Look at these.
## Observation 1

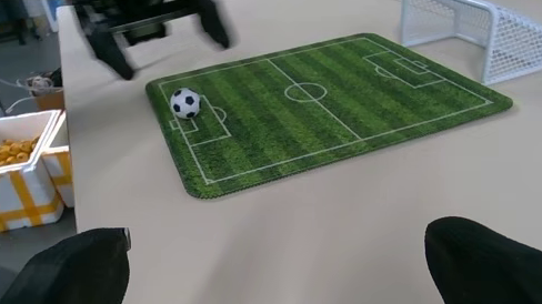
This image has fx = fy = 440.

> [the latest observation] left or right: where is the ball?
left
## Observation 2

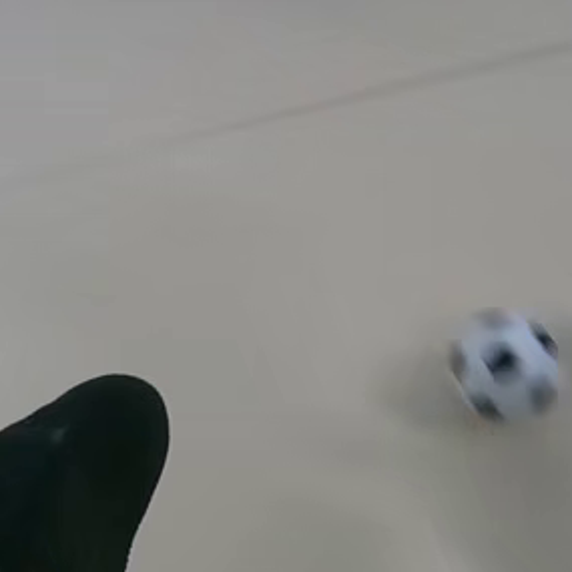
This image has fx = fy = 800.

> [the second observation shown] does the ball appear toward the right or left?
right
